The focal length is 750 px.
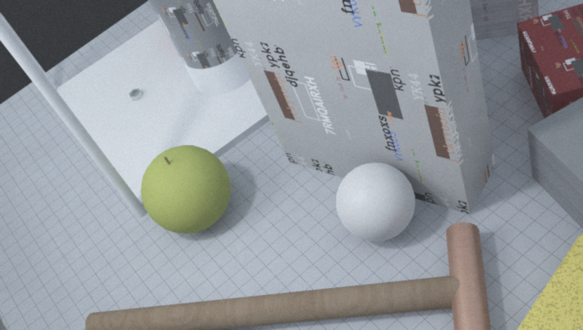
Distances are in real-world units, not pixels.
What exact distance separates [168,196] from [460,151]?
258mm

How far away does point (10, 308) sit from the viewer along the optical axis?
73.4 centimetres

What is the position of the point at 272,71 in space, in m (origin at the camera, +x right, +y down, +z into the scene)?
(-0.016, -0.078, 0.631)

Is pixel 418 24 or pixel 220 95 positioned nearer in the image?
pixel 418 24

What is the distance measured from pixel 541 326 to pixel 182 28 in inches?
17.38

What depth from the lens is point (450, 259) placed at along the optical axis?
0.60 meters

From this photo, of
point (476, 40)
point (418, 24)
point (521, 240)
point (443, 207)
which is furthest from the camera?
point (476, 40)

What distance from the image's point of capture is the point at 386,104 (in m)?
0.58

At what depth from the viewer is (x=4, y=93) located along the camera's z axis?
8.676 ft

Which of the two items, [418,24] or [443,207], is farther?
[443,207]

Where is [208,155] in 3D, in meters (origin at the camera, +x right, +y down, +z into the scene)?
(-0.076, -0.009, 0.695)

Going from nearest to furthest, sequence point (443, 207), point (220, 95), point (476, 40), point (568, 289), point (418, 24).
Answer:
point (418, 24)
point (568, 289)
point (443, 207)
point (476, 40)
point (220, 95)

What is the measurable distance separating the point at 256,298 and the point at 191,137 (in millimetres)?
234

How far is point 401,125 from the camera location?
59.3 centimetres

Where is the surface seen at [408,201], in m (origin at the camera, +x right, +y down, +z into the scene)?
(0.095, 0.030, 0.618)

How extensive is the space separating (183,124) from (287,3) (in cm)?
29.8

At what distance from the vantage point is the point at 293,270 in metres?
0.66

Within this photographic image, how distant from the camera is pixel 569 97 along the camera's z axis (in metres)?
0.63

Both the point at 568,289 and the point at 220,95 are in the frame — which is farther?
the point at 220,95

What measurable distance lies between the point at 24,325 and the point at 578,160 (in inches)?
20.31

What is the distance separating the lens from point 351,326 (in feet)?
2.01

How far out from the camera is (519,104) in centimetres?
70.4

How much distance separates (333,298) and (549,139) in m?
0.21
